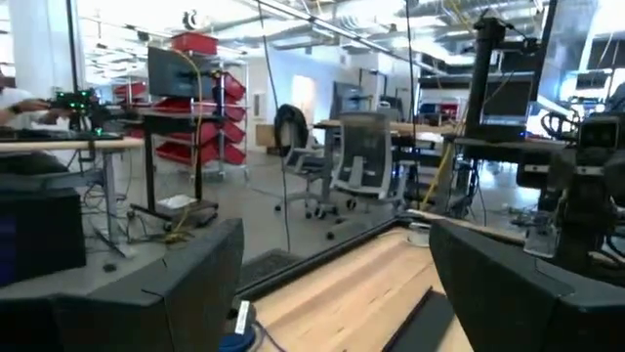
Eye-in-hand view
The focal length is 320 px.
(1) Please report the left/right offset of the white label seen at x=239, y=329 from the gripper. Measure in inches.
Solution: left by 3.8 inches
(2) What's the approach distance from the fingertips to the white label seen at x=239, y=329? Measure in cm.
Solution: 18.0 centimeters
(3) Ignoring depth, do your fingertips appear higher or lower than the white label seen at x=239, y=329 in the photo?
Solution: higher
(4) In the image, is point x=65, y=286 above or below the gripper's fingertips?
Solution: below
